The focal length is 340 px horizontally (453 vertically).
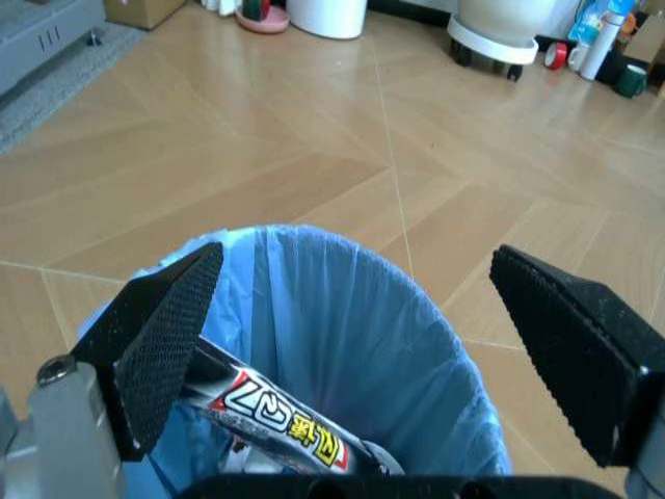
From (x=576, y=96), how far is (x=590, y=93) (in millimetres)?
135

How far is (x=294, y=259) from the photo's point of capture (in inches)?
11.21

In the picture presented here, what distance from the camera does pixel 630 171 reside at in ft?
3.572

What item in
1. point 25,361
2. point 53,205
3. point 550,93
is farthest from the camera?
point 550,93

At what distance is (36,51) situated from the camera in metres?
0.764

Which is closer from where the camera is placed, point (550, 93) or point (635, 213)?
point (635, 213)

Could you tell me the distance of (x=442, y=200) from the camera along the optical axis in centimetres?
80.2

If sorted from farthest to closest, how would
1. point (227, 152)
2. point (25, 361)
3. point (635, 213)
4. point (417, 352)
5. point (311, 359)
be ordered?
point (635, 213), point (227, 152), point (25, 361), point (311, 359), point (417, 352)

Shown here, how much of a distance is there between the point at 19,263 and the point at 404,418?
595 millimetres

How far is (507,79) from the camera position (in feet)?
4.758

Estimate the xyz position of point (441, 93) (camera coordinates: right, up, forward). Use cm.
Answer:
(40.7, 43.5, 122.9)

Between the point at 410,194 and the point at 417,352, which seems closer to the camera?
the point at 417,352

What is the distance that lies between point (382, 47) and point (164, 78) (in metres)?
0.896

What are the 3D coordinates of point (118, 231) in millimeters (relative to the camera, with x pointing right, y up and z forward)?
(-367, 27, 581)

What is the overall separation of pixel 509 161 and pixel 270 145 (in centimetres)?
69.3

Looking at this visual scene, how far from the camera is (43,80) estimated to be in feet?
2.656

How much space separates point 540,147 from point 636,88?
932 mm

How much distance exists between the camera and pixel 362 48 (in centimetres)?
137.1

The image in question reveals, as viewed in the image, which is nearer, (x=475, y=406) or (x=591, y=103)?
(x=475, y=406)

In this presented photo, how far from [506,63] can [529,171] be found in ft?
2.623

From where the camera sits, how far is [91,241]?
560mm

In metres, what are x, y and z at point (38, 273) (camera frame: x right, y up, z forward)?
(-0.444, -0.025, 0.508)

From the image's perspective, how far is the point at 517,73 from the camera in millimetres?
1442
